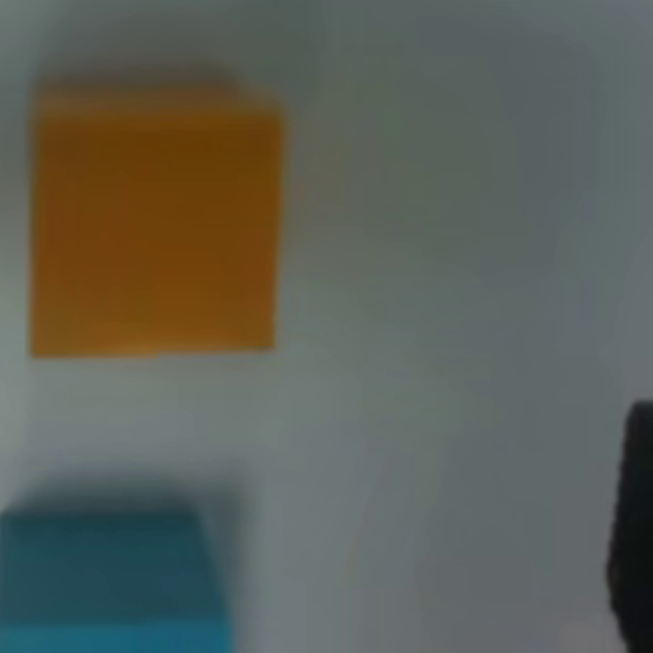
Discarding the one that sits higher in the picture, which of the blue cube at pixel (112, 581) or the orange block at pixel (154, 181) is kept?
the blue cube

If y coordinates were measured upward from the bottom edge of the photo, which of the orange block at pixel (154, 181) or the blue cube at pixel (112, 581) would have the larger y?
the orange block

